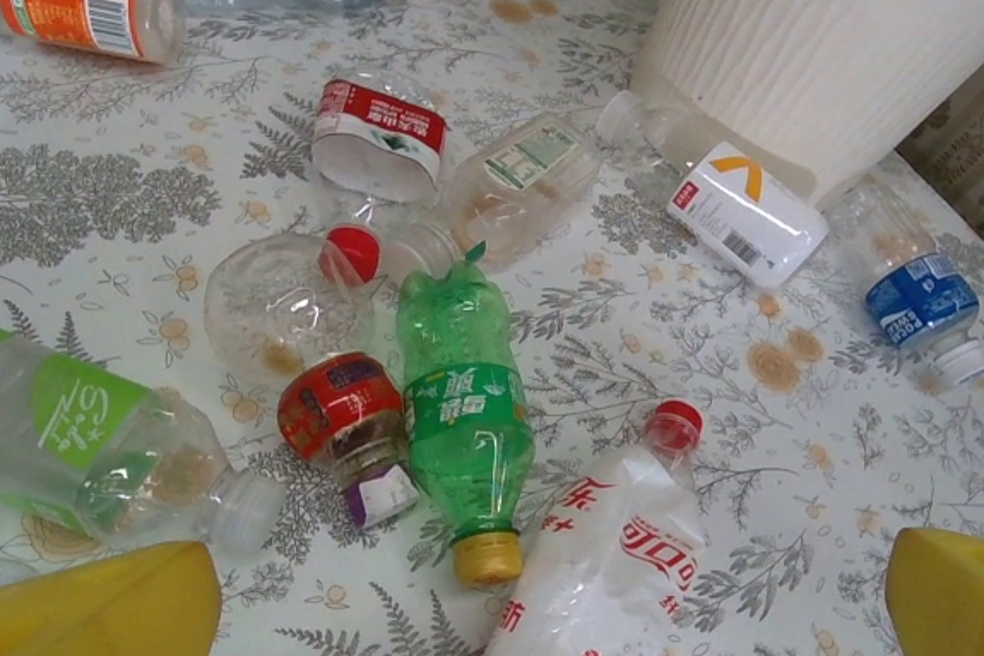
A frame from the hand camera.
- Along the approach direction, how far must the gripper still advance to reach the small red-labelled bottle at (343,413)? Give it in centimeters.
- 17.9 cm
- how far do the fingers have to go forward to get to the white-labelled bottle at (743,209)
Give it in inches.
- 15.0 in
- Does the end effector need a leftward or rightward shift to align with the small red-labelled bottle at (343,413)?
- Left
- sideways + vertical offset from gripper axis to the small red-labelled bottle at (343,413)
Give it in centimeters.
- Left by 8.8 cm / down by 9.3 cm
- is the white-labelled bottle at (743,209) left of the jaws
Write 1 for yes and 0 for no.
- 0
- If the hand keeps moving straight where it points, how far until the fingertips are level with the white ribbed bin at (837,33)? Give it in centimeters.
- 39.1 cm
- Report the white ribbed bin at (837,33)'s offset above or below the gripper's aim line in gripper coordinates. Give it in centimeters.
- Up by 5.5 cm
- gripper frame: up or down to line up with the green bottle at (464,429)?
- Down
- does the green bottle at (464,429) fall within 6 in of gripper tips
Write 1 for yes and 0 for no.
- 0
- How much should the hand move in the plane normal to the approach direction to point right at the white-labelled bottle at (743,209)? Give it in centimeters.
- Right by 14.2 cm / down by 5.8 cm
